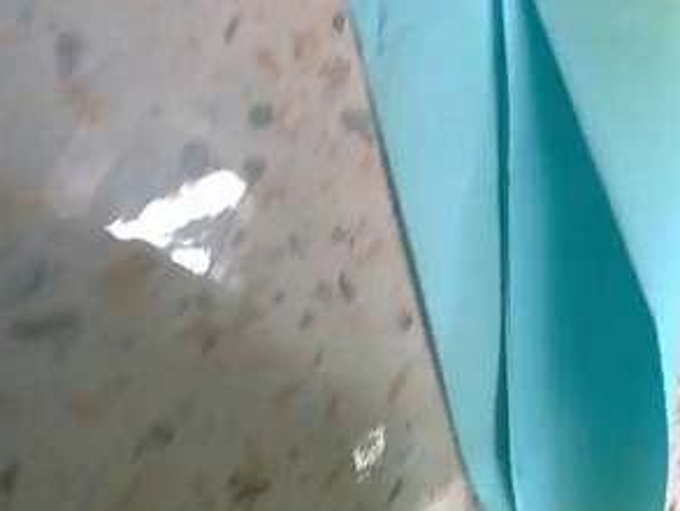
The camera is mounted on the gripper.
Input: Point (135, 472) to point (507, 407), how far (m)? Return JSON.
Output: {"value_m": 0.044}
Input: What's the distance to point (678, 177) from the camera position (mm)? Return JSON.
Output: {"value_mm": 113}
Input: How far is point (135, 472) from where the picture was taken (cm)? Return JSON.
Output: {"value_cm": 7.2}
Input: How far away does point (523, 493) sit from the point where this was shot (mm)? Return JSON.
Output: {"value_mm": 107}
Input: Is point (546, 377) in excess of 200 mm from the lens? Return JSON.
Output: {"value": false}
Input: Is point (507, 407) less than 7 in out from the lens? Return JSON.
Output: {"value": true}
